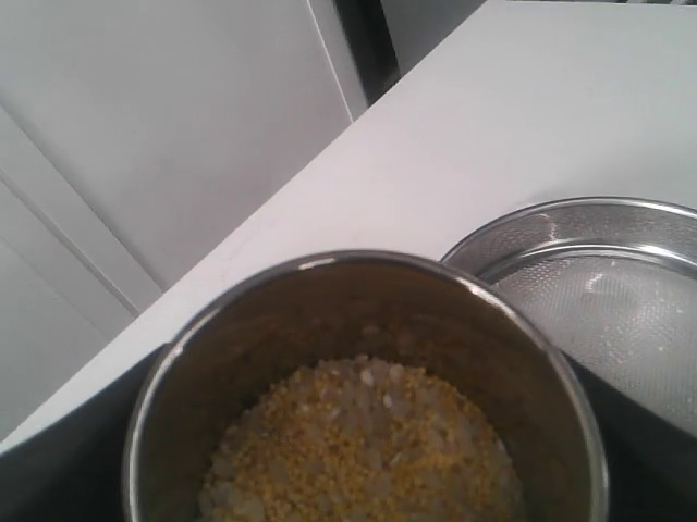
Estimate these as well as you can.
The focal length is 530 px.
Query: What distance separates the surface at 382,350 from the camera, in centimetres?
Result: Roughly 10.7 centimetres.
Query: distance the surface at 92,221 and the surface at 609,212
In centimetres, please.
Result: Roughly 79.6 centimetres.
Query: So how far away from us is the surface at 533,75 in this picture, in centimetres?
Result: 56.3 centimetres, roughly.
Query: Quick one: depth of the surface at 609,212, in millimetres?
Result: Approximately 353 millimetres.
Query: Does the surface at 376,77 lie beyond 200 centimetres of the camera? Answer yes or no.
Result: No.
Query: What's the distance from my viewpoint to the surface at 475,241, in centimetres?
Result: The camera is 36.0 centimetres from the surface at 475,241.
